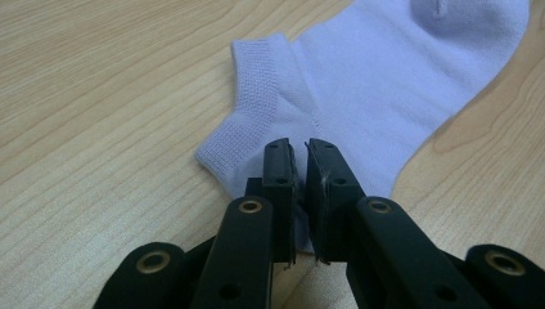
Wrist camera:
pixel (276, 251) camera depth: 7.6 cm
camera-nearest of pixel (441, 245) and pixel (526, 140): Pixel (441, 245)
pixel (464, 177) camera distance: 12.3 cm
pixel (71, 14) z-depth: 14.6 cm
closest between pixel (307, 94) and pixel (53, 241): Pixel (53, 241)
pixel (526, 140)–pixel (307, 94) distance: 10.9 cm
